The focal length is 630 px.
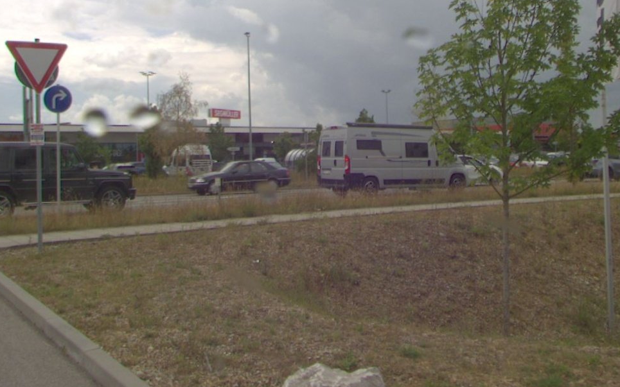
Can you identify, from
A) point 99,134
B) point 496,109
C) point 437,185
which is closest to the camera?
point 496,109

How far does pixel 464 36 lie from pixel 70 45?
566 centimetres

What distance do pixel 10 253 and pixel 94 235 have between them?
2.10 metres

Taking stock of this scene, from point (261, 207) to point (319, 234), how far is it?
4.04m

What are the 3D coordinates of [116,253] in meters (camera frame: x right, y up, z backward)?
(-2.73, -0.82, -9.07)

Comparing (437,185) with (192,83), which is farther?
(192,83)

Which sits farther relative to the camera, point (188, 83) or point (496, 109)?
point (188, 83)

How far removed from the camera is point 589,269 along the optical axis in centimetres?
1269

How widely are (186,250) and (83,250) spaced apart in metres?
1.71

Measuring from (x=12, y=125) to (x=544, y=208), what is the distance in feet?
230

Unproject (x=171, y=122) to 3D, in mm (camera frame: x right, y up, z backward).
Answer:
(-7903, 3925, -36115)

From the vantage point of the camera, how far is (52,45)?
29.8 ft

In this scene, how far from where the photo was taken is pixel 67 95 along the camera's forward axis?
1392cm

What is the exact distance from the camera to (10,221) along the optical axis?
12.4m

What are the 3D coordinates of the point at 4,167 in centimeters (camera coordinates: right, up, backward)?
(-787, 66, -1630)

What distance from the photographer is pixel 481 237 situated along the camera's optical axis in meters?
12.1

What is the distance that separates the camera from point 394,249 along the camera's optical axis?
11.1 m

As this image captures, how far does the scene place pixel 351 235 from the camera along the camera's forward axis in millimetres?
11308

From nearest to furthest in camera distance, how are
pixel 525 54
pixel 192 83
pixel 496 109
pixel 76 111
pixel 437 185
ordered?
pixel 525 54
pixel 496 109
pixel 76 111
pixel 437 185
pixel 192 83

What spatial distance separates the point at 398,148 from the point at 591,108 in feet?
47.8

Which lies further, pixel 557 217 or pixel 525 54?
pixel 557 217

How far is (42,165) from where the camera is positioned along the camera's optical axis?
1771 centimetres

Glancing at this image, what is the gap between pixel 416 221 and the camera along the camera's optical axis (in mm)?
12305
